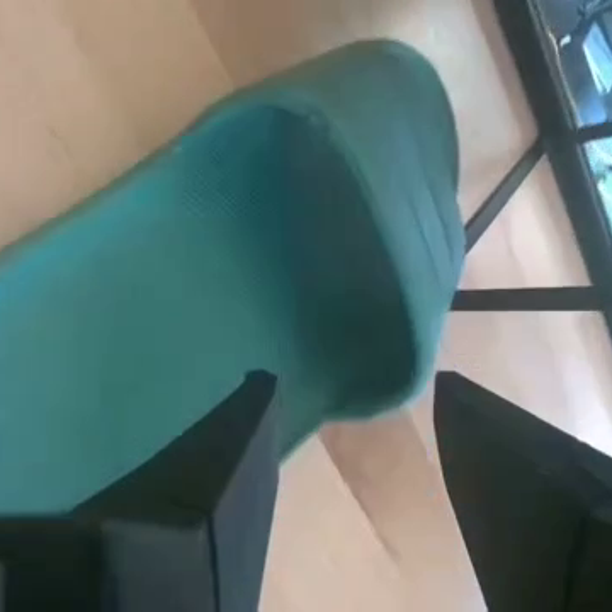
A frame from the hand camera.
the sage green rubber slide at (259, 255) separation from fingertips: 8.5 cm
